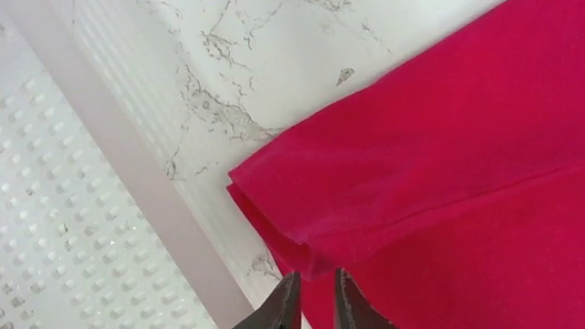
In the gripper's forward direction, the gap from the tips to the white perforated plastic basket seen at <38, 238> measures 7.5 cm.
Compared with the jaws, the white perforated plastic basket seen at <38, 238> is off to the left.
